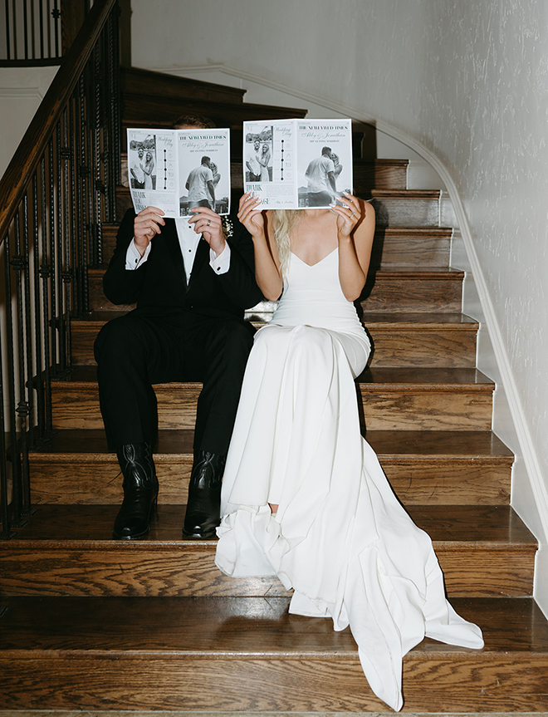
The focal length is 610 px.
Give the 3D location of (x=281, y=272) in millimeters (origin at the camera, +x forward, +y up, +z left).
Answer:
(2047, 288, -24)

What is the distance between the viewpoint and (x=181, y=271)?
6.71ft

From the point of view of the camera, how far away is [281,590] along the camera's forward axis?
1.64 m

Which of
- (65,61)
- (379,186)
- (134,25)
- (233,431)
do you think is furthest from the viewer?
(134,25)

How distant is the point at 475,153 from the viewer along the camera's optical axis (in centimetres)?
232

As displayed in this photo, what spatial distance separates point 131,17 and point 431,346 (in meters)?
3.43

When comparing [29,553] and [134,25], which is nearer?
[29,553]

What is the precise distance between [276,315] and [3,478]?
958mm

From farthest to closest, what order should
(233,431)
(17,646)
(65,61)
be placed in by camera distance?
(65,61) → (233,431) → (17,646)

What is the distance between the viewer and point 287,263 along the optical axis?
6.68ft

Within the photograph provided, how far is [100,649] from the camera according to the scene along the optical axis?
1432 mm

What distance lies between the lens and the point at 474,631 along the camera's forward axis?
4.89 ft

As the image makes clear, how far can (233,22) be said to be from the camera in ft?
13.7

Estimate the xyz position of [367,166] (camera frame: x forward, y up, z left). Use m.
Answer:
(3.16, 0.99, -0.48)

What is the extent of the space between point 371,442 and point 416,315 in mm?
707

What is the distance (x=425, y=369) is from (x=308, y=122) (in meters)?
1.03

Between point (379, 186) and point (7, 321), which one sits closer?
point (7, 321)

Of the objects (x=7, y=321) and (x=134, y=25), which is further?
(x=134, y=25)

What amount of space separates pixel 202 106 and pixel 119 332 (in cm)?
211

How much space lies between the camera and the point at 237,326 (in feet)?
6.04

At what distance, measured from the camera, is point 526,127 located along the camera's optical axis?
1767 mm

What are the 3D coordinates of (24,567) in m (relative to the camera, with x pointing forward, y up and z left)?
(1.66, -0.57, 0.68)

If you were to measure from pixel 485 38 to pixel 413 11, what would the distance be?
1.01 metres
